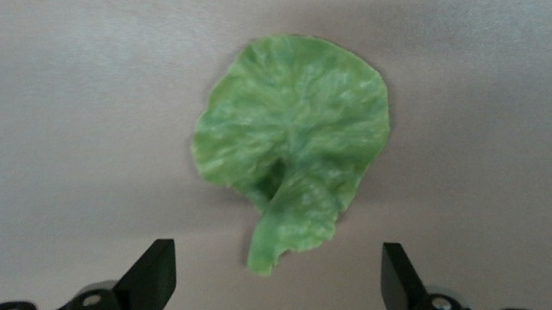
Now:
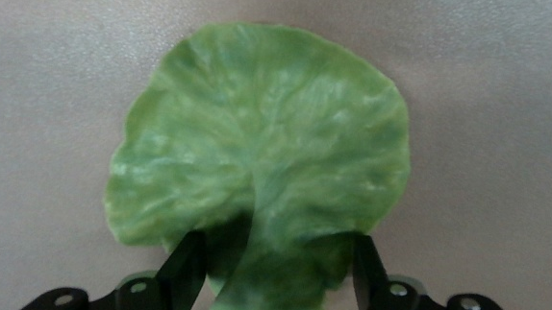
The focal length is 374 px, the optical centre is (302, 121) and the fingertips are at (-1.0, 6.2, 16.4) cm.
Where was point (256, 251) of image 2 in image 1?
[290, 179]
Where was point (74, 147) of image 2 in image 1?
[172, 113]
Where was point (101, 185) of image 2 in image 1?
[189, 138]
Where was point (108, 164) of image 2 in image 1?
[194, 125]
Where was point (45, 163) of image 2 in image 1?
[153, 124]
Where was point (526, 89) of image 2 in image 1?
[465, 79]
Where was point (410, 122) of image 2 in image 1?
[389, 99]
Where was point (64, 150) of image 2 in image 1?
[166, 115]
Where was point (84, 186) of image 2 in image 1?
[177, 139]
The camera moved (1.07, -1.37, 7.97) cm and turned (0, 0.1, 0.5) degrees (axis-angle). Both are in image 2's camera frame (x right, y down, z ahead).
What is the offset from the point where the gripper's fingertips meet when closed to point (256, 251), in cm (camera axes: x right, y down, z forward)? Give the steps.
In image 1: (290, 179)
Lens distortion: small
With the camera's turn undone = (290, 179) rotated by (0, -0.1, -0.5) degrees = (290, 179)
Shift in y = 179 - 251 = -72 px
Pixels from centre = 179 - 121 = 58 px
Depth = (focal length * move down - pixels from centre * move ahead) / shift = (374 * (-1.37) - 58 * 7.97) / (-72) = (-512.38 - 462.26) / (-72) = -974.64 / (-72) = 13.5 cm
Right of the camera = (x - centre x) * depth / focal length = (256 - 302) * 13.5 / 374 = -1.7 cm
Down from the camera = (y - centre y) * depth / focal length = (251 - 121) * 13.5 / 374 = 4.7 cm
Offset = (right, down, depth) - fingertips = (-1.7, 4.7, 13.5) - (-1.0, 6.2, 16.4) = (-0.7, -1.5, -2.9) cm
Would the fingertips close on that exact spot? maybe
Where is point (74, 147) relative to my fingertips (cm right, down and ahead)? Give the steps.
In image 1: (172, 113)
Lens distortion: small
With the camera's turn undone = (172, 113) rotated by (0, -0.1, -0.5) degrees = (171, 114)
Shift in x = 171 - 74 = 97 px
Pixels from centre = 171 - 302 = -131 px
Depth = (focal length * move right - pixels from centre * move ahead) / shift = (374 * 1.07 - (-131) * 7.97) / 97 = (400.18 - (-1044.07)) / 97 = 1444.25 / 97 = 14.9 cm
Right of the camera = (x - centre x) * depth / focal length = (74 - 302) * 14.9 / 374 = -9.1 cm
Down from the camera = (y - centre y) * depth / focal length = (147 - 121) * 14.9 / 374 = 1.0 cm
Offset = (right, down, depth) - fingertips = (-9.1, 1.0, 14.9) - (-1.0, 6.2, 16.4) = (-8.1, -5.2, -1.5) cm
Would the fingertips close on that exact spot? no
